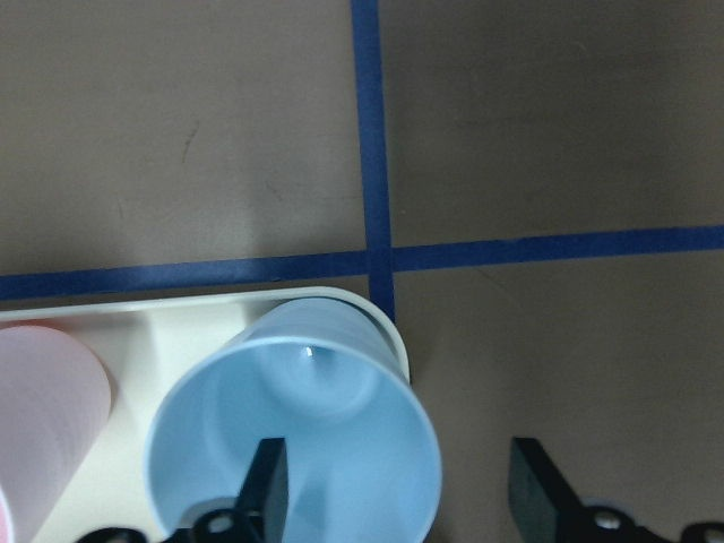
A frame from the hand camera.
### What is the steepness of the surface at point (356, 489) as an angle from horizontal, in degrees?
81

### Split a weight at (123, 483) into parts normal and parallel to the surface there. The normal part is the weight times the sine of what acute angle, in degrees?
90

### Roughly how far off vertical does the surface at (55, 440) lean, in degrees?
8

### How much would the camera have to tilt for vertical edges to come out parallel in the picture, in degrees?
78

